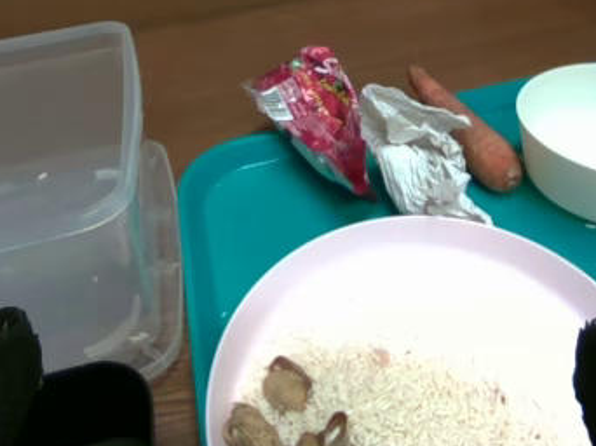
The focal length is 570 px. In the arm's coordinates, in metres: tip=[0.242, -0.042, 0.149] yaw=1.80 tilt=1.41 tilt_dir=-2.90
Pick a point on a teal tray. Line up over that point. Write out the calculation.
Teal tray: at (262, 204)
Going straight down, the gripper lands: below the picture
Gap right in the picture ≈ -0.040 m
Gap up in the picture ≈ 0.207 m
Picture right, in the arm's axes = (cos(yaw), sin(yaw)) = (cos(1.80), sin(1.80)) = (-0.227, 0.974)
Picture up, in the arm's axes = (-sin(yaw), cos(yaw)) = (-0.974, -0.227)
Move = gap right × picture right + gap up × picture up = -0.040 × (-0.227, 0.974) + 0.207 × (-0.974, -0.227) = (-0.193, -0.086) m
New position = tip + move = (0.242, -0.042) + (-0.193, -0.086) = (0.049, -0.128) m
Distance to move = √((-0.193)² + (-0.086)²) = 0.211 m
Lined up to begin with (within 0.02 m)? 0.211 ≥ 0.02, so no
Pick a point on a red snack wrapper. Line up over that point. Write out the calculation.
Red snack wrapper: at (304, 94)
Going straight down, the gripper lands: below the picture
Gap right in the picture ≈ -0.012 m
Gap up in the picture ≈ 0.276 m
Picture right, in the arm's axes = (cos(yaw), sin(yaw)) = (cos(1.80), sin(1.80)) = (-0.227, 0.974)
Picture up, in the arm's axes = (-sin(yaw), cos(yaw)) = (-0.974, -0.227)
Move = gap right × picture right + gap up × picture up = -0.012 × (-0.227, 0.974) + 0.276 × (-0.974, -0.227) = (-0.266, -0.074) m
New position = tip + move = (0.242, -0.042) + (-0.266, -0.074) = (-0.024, -0.116) m
Distance to move = √((-0.266)² + (-0.074)²) = 0.276 m
Lined up to begin with (within 0.02 m)? 0.276 ≥ 0.02, so no
